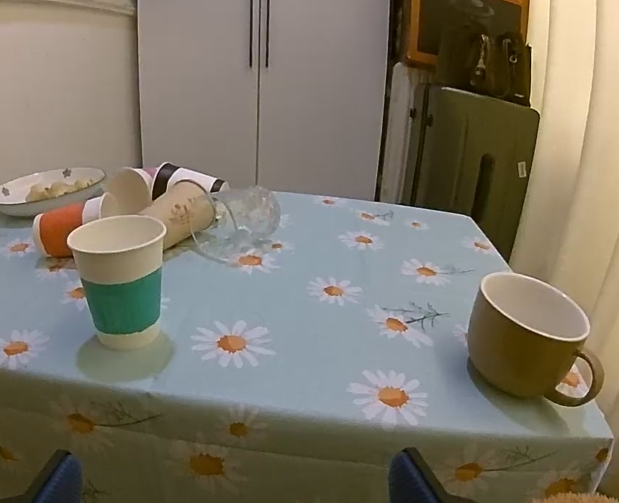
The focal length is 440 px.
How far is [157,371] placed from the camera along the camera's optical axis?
30.0 centimetres

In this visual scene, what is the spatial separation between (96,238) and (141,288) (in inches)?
2.33

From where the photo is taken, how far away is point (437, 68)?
4.286 ft

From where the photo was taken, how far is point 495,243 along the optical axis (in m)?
1.385

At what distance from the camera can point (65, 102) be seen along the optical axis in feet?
3.982

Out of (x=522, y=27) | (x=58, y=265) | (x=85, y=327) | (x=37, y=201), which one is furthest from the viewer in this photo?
(x=522, y=27)

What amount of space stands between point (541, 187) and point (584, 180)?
0.212 m

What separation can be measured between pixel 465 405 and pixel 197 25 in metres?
1.757

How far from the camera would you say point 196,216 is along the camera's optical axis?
50.2 cm

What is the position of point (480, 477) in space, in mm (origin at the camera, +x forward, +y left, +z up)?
(290, -139, -163)

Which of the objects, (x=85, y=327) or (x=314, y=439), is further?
(x=85, y=327)

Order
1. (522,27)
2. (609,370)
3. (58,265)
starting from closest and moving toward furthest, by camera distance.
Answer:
(58,265) → (609,370) → (522,27)

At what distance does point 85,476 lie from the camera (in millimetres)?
319

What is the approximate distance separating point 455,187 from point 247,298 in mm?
1068

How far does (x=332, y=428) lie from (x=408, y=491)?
191 millimetres

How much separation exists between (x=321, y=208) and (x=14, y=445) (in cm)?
52.2

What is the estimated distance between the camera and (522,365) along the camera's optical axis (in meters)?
0.293

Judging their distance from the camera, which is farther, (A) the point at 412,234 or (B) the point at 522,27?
(B) the point at 522,27

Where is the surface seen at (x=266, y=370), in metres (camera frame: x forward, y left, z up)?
(0.317, 0.031, -0.087)

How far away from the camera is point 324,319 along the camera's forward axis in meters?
0.390

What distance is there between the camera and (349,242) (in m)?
0.562

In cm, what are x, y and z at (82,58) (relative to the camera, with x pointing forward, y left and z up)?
(127.5, 72.6, 70.4)

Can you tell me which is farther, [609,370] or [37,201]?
[609,370]
